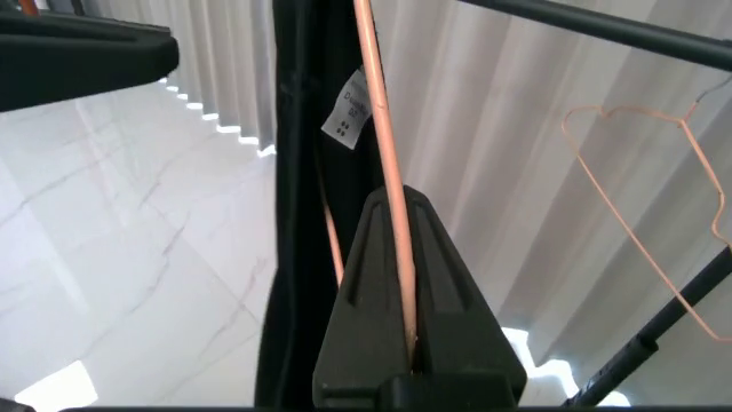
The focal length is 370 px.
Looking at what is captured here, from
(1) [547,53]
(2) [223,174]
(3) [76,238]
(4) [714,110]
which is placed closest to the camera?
(4) [714,110]

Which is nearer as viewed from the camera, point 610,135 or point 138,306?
point 610,135

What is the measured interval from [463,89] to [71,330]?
148.2 centimetres

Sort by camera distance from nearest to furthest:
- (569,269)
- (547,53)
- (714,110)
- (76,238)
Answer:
(714,110)
(547,53)
(569,269)
(76,238)

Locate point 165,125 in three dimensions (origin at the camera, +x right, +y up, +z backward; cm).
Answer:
(-118.9, 49.5, -220.3)

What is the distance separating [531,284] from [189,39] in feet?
7.164

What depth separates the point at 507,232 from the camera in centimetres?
120.0

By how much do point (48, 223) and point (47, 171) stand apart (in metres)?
0.426

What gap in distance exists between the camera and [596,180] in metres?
0.941

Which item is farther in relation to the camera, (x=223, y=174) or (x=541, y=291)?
(x=223, y=174)

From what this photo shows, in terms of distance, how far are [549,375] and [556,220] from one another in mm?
563

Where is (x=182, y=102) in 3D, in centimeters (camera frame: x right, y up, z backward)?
(-119.4, 69.6, -242.4)

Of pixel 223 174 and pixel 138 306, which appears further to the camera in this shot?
pixel 223 174

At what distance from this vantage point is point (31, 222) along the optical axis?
1.548 meters

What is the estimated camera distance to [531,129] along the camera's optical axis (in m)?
1.013

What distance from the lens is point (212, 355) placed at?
46.63 inches

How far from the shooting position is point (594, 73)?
85.3 cm

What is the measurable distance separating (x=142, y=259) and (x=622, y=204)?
163.3 cm

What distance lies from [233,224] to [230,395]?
743 mm

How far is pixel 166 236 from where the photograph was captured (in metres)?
1.551

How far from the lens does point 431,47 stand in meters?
1.111

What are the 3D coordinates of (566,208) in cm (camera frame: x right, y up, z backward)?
(57.7, -0.4, -103.4)

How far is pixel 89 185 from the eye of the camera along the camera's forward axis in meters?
1.749
